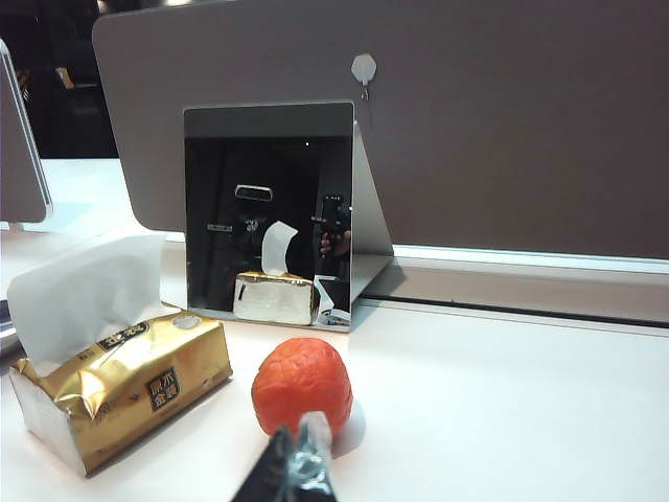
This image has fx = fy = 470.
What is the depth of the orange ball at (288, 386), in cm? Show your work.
Physical span: about 6.8 cm
Endpoints: (252, 386), (350, 386)
Apparent span = 350 - 252 = 98 px
Depth = focal length * physical span / apparent span = 470 * 6.8 / 98 = 32.6 cm
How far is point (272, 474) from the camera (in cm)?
8.3
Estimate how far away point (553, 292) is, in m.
0.546
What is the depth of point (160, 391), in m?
0.365
